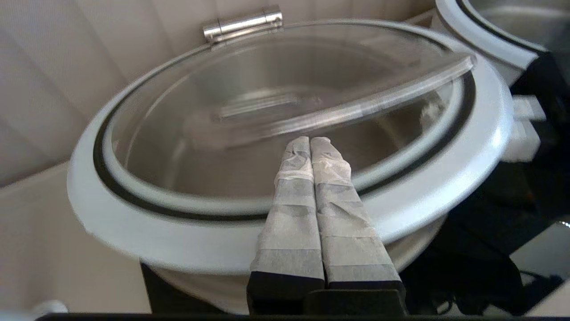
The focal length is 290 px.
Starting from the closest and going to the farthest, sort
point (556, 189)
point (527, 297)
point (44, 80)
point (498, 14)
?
point (556, 189) → point (527, 297) → point (44, 80) → point (498, 14)

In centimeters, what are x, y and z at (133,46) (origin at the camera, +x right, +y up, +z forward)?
(-20.4, 16.1, 39.1)

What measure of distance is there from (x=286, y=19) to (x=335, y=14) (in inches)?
3.78

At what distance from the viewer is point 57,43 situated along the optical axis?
353 mm

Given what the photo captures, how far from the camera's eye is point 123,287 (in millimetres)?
322

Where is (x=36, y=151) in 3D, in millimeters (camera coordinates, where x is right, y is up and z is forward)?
(-363, 20, 424)

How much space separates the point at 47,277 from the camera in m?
0.337

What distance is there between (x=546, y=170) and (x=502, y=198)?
7.62 inches

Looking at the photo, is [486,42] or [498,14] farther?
[498,14]

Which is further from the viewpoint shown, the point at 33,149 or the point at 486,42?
the point at 33,149

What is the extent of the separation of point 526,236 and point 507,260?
41 millimetres

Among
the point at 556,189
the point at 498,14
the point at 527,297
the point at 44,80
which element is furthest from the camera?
the point at 498,14

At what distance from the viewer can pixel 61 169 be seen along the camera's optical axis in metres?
0.428

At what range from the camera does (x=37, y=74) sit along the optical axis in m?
0.364

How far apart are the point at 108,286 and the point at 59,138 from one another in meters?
0.242

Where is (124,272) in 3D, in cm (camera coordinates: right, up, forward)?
(-18.4, -12.1, 33.2)

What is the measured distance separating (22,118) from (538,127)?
0.556 meters

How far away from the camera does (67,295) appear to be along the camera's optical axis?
321mm

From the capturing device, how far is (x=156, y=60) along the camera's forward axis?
0.416 meters

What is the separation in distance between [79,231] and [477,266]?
1.545 feet

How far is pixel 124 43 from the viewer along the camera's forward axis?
385mm

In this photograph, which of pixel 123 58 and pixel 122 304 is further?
pixel 123 58

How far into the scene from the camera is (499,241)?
1.071 ft
